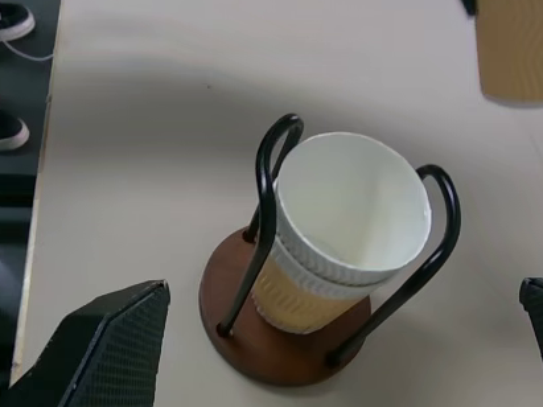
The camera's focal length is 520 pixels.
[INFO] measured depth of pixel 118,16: 42 centimeters.
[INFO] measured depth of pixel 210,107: 39 centimeters.
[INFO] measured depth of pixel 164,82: 39 centimeters.
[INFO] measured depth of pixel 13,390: 7 centimeters.
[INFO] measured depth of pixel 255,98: 41 centimeters.
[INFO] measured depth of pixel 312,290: 23 centimeters.
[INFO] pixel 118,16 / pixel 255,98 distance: 12 centimeters.
